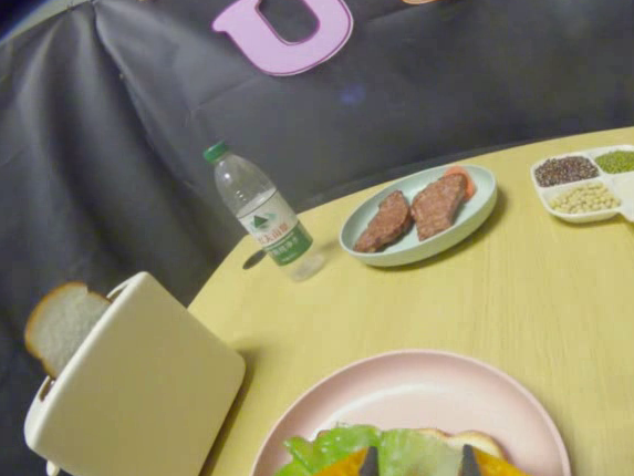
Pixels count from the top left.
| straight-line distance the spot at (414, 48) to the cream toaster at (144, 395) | 72.6 cm |
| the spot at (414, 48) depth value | 59.6 cm |
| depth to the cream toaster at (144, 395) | 26.6 cm |
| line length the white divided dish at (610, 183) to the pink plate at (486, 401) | 30.2 cm |
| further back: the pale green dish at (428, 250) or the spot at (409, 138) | The spot at (409, 138) |
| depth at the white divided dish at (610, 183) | 29.2 cm |
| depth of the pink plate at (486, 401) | 18.2 cm |
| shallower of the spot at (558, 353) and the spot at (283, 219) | The spot at (558, 353) |
